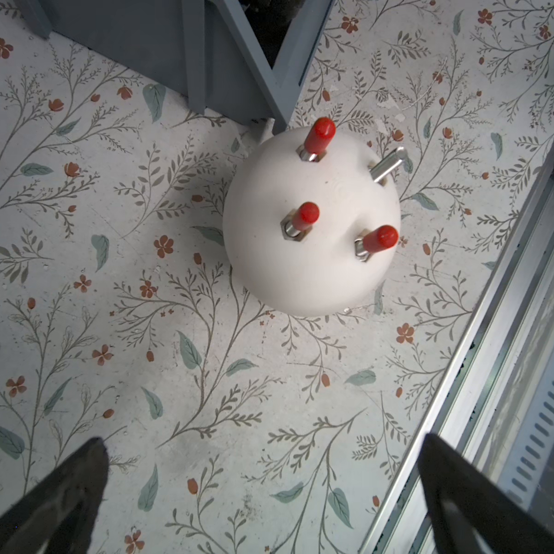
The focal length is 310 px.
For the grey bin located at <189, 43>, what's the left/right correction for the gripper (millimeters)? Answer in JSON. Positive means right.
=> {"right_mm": -45}
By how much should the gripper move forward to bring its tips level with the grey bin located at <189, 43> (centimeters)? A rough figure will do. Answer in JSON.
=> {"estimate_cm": 18}
